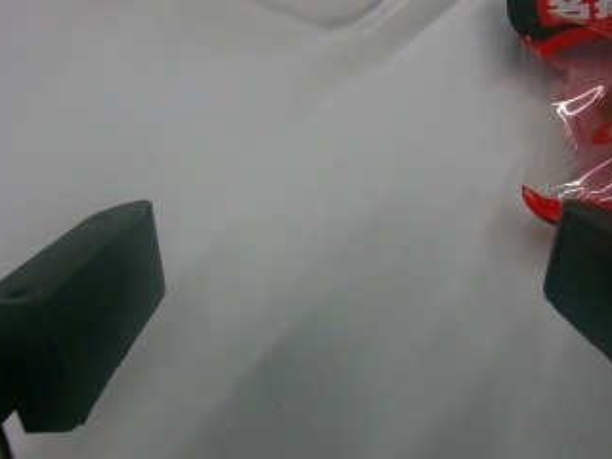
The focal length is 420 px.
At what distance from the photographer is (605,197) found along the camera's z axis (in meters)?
0.116

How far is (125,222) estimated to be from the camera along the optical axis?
8.3cm

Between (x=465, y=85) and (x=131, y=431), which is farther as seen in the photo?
(x=465, y=85)

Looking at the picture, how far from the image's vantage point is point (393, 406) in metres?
0.110

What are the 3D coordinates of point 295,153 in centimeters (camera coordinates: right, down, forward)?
(-0.4, -3.0, 16.5)

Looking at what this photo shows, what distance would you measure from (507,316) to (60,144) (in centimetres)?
19.1

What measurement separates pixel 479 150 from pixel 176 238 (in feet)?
0.383

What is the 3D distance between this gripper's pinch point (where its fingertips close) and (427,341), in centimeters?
3.3

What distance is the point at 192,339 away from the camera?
127 millimetres

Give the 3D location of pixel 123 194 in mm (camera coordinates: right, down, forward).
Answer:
(-71, -14, 164)

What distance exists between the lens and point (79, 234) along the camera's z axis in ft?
0.265

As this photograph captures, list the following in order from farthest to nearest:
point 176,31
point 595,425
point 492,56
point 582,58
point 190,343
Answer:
point 176,31
point 492,56
point 582,58
point 190,343
point 595,425

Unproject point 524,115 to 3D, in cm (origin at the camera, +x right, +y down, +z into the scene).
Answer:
(8.8, -4.6, 16.2)

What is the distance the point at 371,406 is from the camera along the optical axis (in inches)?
4.34

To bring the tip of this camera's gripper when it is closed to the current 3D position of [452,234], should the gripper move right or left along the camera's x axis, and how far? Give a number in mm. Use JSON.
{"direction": "right", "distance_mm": 33}

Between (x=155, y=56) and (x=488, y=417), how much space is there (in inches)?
8.57

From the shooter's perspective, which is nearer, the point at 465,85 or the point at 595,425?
the point at 595,425

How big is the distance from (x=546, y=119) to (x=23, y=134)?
0.226m

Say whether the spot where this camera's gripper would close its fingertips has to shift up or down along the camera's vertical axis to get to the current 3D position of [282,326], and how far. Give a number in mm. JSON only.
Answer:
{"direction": "down", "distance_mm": 23}

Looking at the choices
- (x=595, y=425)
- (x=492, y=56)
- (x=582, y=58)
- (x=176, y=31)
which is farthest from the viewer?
(x=176, y=31)

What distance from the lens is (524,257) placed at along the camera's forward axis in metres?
0.128

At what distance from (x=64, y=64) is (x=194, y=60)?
0.239 ft

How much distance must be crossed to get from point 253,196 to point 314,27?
113 mm

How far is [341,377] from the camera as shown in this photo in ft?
0.378

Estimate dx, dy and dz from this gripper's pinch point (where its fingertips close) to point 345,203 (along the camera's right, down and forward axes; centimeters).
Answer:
(-0.1, -1.6, 3.7)

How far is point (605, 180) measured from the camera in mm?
123

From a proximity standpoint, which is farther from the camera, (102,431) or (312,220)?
(312,220)
